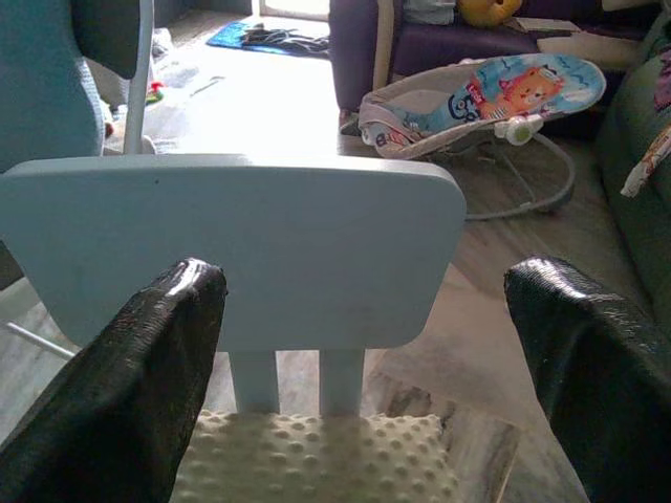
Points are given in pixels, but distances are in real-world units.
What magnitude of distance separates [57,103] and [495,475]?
904mm

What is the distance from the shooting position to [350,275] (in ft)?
1.16

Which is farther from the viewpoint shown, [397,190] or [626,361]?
[397,190]

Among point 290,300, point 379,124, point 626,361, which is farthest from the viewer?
point 379,124

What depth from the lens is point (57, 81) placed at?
1.782 feet

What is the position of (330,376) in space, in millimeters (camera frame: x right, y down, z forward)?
(-7, 130, 427)

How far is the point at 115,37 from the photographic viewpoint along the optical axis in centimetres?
53.8

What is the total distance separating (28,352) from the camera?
34.76 inches

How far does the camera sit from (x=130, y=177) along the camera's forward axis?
30.2 cm

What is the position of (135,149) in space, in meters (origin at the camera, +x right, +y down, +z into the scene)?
(-0.272, -0.131, 0.572)

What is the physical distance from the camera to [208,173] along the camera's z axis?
0.30 metres

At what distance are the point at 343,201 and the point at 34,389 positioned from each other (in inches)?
33.40

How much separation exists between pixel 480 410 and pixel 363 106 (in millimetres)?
875

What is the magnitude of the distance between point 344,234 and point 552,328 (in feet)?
0.83

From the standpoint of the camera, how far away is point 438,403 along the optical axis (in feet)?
2.77

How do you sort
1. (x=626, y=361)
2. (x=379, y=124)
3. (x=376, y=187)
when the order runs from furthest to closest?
(x=379, y=124)
(x=376, y=187)
(x=626, y=361)

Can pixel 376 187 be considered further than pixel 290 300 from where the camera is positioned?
No

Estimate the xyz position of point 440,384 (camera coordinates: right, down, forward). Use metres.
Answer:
(0.212, 0.281, 0.874)

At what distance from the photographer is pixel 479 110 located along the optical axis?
1.28m

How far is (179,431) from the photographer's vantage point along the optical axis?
0.08 m

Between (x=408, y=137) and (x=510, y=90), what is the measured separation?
1.169 ft

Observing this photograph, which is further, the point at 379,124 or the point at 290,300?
the point at 379,124

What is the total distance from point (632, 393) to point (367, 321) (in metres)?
0.33
